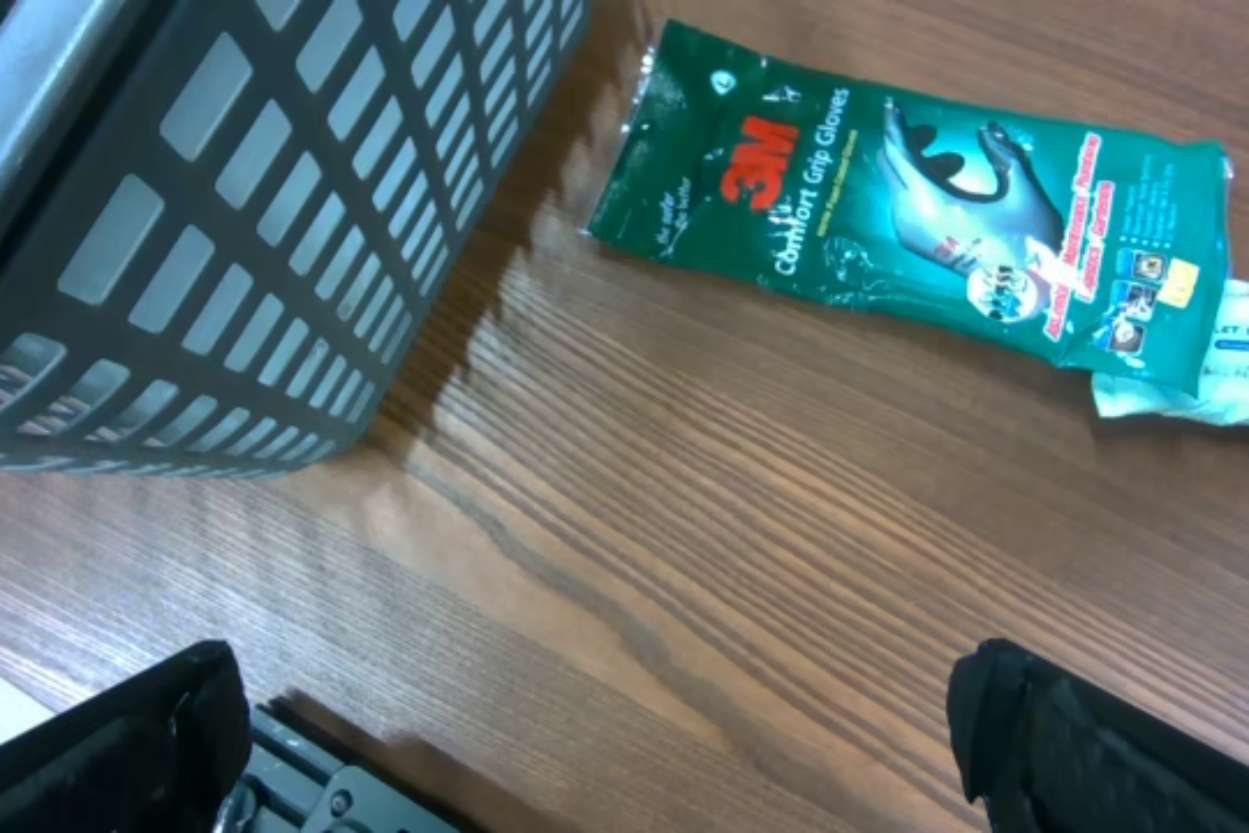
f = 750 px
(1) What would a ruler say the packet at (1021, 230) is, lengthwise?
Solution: 29.9 cm.
